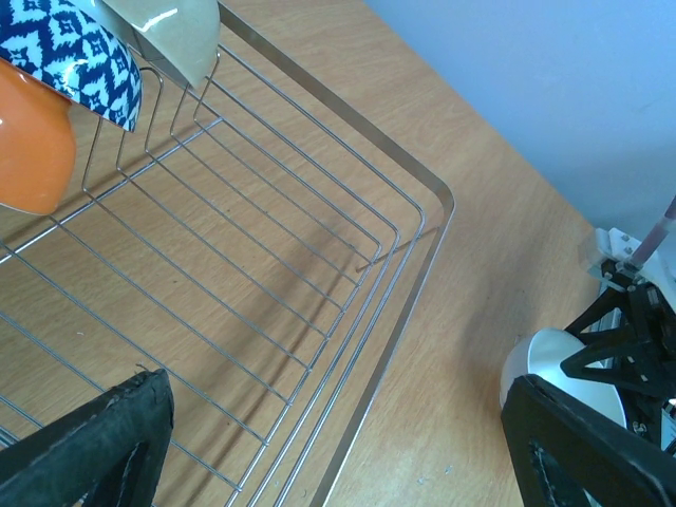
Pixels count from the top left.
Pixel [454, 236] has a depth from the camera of 20 inches.
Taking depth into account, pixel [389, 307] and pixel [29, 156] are 12 inches apart.
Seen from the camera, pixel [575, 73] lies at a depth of 25 inches.
